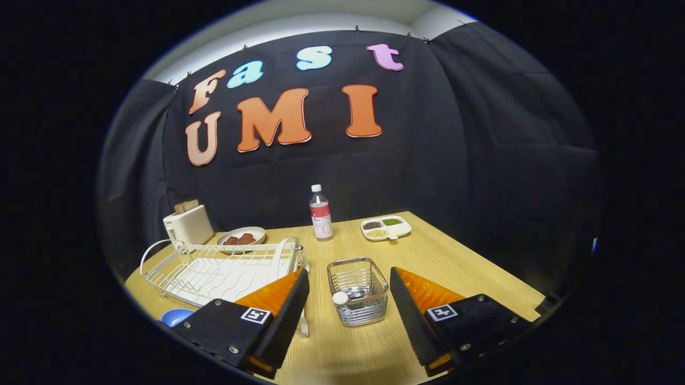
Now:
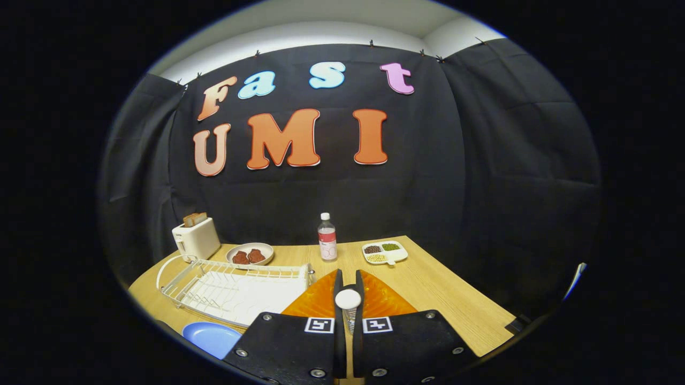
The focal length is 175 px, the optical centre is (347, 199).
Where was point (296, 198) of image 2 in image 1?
[289, 178]
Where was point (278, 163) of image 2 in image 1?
[268, 143]
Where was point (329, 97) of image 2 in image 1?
[317, 76]
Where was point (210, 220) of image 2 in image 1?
[201, 207]
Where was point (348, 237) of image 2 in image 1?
[346, 215]
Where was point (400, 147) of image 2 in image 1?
[394, 119]
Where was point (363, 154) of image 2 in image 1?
[356, 127]
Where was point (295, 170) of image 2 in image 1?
[286, 149]
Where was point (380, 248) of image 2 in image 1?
[380, 223]
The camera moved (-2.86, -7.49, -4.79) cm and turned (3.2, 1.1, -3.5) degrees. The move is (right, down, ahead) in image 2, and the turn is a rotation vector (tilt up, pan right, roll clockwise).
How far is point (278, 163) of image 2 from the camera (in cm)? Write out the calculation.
Same point in image 1: (268, 143)
Lens distortion: too large to triangulate
Estimated depth ≈ 72.6 cm
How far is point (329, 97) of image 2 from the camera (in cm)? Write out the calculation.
Same point in image 1: (317, 76)
Lens distortion: too large to triangulate
Estimated depth ≈ 69.6 cm
